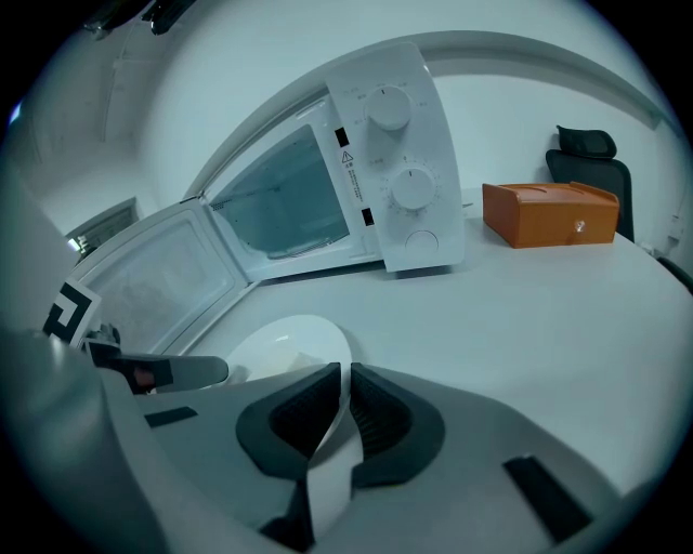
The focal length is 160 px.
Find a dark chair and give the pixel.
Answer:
[585,152]

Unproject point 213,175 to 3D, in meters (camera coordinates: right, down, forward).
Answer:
(-0.251, -0.197, 0.228)

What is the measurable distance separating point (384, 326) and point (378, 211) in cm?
12.2

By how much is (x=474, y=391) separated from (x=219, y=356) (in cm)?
30.9

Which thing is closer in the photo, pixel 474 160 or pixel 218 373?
pixel 218 373

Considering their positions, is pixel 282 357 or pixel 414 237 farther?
pixel 414 237

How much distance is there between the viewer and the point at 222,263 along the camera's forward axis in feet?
1.028

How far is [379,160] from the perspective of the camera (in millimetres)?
138

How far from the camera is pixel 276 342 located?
0.164 m

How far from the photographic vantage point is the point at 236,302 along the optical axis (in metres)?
0.342

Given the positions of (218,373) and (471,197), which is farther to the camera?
(471,197)

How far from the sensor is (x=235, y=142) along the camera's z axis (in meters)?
0.181

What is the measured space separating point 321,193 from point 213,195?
29.7cm

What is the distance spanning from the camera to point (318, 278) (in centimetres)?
30.4

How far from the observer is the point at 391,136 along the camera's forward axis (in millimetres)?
121

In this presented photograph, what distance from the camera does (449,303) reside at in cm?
15.4

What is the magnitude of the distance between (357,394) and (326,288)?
18.5 cm

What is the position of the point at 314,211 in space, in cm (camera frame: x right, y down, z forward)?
(-10.5, -22.3, 50.5)
